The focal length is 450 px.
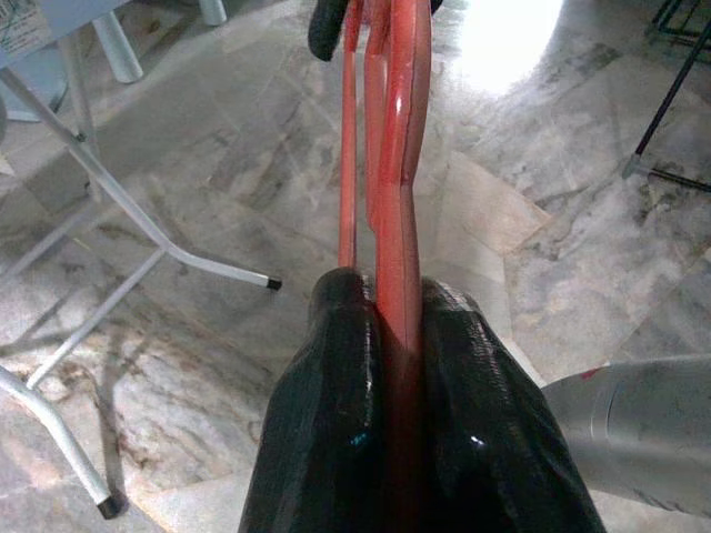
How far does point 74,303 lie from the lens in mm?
956

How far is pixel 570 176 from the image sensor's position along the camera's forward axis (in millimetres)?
1232

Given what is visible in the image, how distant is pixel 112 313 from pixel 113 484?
0.344 meters

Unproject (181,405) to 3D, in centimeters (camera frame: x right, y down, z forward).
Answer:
(-33.9, 26.3, 84.3)

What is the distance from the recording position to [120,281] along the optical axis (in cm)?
98.9

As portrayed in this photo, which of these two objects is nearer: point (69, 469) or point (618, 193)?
point (69, 469)

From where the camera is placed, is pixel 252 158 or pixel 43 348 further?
pixel 252 158

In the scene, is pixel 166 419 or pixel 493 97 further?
pixel 493 97

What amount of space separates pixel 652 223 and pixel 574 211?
0.192 meters

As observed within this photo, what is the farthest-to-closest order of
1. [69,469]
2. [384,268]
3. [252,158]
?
[252,158] → [69,469] → [384,268]

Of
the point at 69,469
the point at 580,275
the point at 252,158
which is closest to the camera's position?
the point at 69,469

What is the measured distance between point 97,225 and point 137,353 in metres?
0.376

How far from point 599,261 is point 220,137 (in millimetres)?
1046

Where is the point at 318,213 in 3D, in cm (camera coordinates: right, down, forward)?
(-10.9, -12.8, 112.0)

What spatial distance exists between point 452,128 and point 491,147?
0.425ft

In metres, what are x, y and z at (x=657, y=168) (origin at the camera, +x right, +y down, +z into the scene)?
(0.820, -0.272, 1.258)

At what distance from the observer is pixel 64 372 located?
0.873 meters

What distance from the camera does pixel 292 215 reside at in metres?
1.112

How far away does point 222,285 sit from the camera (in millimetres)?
991

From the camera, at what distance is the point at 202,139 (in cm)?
127.0

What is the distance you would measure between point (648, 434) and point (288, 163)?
106.9 centimetres

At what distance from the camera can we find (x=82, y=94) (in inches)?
26.61

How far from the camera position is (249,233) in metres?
1.075
